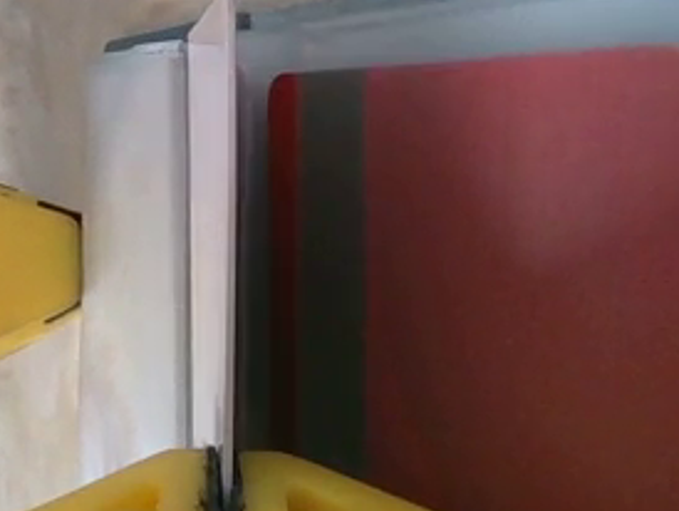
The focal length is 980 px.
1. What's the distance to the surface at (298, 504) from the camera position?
I'd estimate 8 centimeters.
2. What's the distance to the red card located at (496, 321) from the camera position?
I'd estimate 9 centimeters.
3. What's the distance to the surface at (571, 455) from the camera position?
I'd estimate 9 centimeters.
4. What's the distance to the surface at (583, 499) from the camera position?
I'd estimate 9 centimeters.
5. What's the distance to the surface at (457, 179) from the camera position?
I'd estimate 10 centimeters.
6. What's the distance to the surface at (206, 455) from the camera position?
I'd estimate 9 centimeters.
